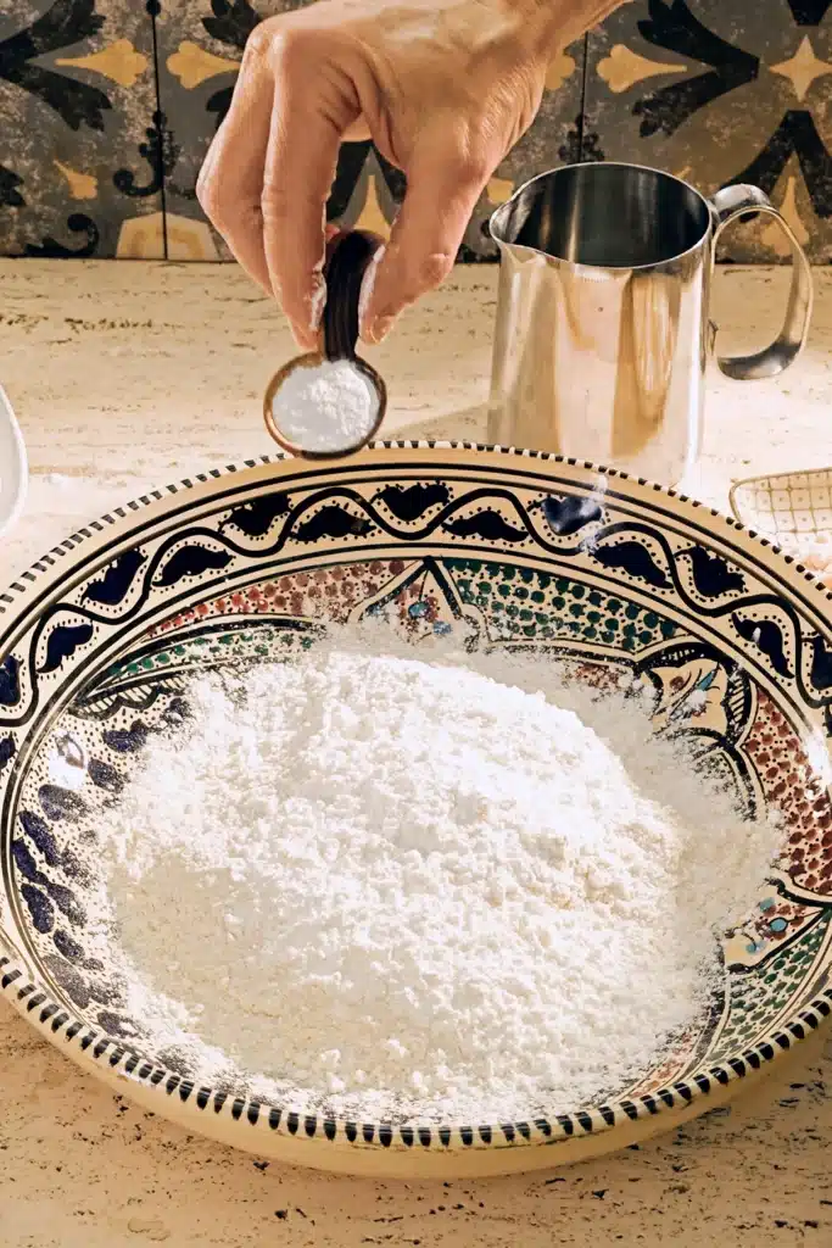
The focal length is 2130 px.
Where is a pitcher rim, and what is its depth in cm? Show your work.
Pixel: (606, 267)
Opposite edges: (490, 215), (713, 217)
Size in pixels = √((713 − 490)² + (217 − 215)²) = 223 px
True size ≈ 8.6 cm
Depth = focal length × true size ÷ size in pixels = 2130 × 8.6 ÷ 223 = 82.1 cm
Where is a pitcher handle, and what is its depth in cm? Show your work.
Pixel: (798, 289)
Opposite edges: (750, 187), (781, 371)
Size in pixels = √((781 − 750)² + (371 − 187)²) = 187 px
True size ≈ 7.7 cm
Depth = focal length × true size ÷ size in pixels = 2130 × 7.7 ÷ 187 = 87.7 cm
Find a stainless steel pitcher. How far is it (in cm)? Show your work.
Pixel: (619, 316)
Opposite edges: (581, 458), (657, 171)
Size in pixels = √((657 − 581)² + (458 − 171)²) = 297 px
True size ≈ 11.6 cm
Depth = focal length × true size ÷ size in pixels = 2130 × 11.6 ÷ 297 = 83.2 cm
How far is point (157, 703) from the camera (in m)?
0.75
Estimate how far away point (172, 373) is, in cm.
96.9
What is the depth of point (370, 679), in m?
0.74
